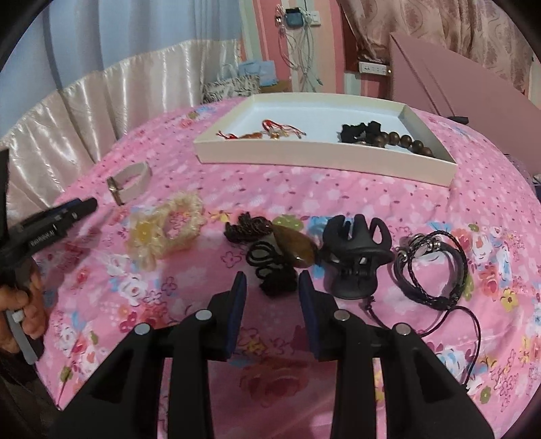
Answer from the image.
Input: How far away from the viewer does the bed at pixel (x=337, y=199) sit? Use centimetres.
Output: Around 18.6 cm
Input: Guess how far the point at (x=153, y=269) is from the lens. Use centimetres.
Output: Around 15.1 cm
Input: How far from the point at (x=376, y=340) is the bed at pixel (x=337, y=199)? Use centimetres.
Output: Around 14.4 cm
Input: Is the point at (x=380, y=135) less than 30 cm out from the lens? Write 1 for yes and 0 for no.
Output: 1
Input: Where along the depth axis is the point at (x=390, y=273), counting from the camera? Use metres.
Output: Around 0.129 m
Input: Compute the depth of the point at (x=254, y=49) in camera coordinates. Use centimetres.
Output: Around 85.3 cm
